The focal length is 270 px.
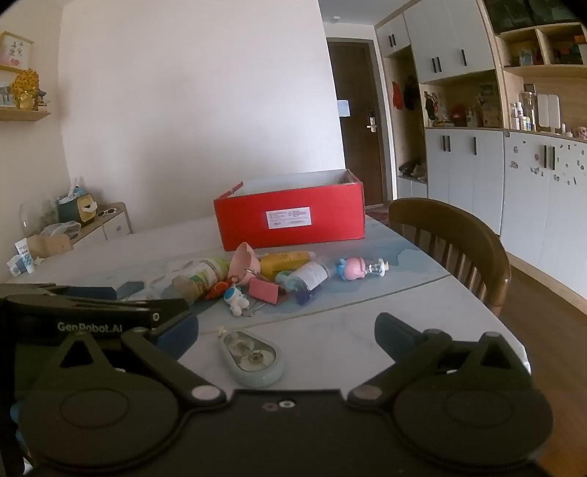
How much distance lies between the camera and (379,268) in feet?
1.18

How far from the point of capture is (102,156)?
1.19 meters

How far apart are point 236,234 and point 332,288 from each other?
23.3 centimetres

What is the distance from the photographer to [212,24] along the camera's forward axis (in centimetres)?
104.3

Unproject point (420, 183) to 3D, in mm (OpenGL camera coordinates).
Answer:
(1327, 667, -2459)

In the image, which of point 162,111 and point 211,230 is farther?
point 162,111

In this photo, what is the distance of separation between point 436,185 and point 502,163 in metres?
0.84

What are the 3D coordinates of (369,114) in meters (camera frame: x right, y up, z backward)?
(0.928, 1.547, -2.751)

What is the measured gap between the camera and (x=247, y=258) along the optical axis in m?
0.38

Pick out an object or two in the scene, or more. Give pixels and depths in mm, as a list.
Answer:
- wooden chair (455, 239): 452 mm
- low side cabinet (99, 224): 1036 mm

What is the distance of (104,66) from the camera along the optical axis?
1001 millimetres

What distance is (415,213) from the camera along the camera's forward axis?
1.903 feet

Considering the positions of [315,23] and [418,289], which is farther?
[315,23]

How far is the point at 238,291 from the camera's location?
35.5 centimetres

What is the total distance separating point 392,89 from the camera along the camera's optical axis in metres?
2.48

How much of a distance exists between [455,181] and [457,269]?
1.92 m

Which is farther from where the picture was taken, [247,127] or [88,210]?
[247,127]

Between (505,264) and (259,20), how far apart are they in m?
1.54
